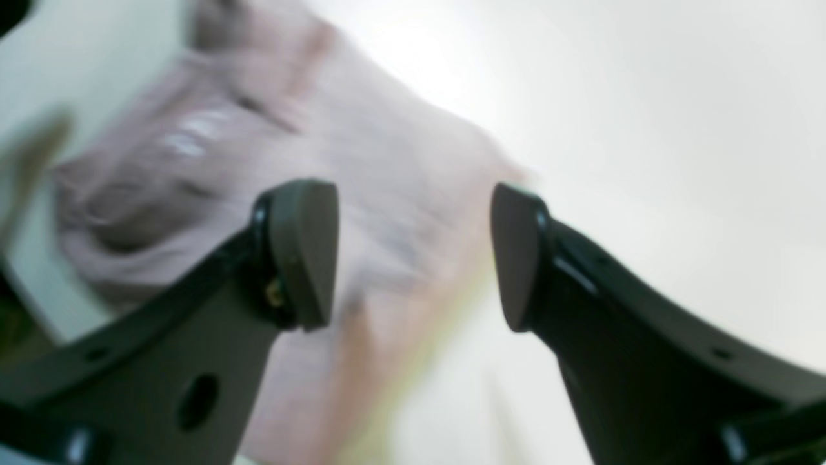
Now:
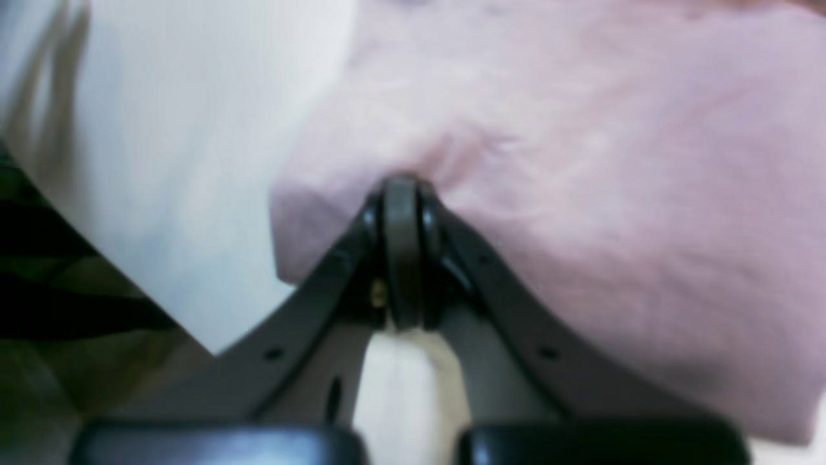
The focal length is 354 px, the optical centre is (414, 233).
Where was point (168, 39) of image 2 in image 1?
[109, 80]
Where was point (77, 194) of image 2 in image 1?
out of view
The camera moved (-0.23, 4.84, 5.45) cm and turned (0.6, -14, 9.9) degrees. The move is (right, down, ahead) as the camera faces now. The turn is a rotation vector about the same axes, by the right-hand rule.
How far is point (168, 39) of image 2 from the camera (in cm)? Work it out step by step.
Match in image 1: (109, 80)
Lens distortion: small
Without the rotation = (109, 80) rotated by (-0.6, 14, -9.9) degrees = (219, 147)
Parallax in y = 147 - 39 = 108 px
Pixels from centre = 147 - 233 = -86 px
Depth = (focal length × move down - pixels from centre × move ahead) / parallax = (354 × 4.84 - (-86) × 5.45) / 108 = (1713.36 - (-468.7)) / 108 = 2182.06 / 108 = 20.2 cm
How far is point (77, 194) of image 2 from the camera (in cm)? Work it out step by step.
Match in image 1: out of view, so can't triangulate
Depth by eye ≈ 20.7 cm
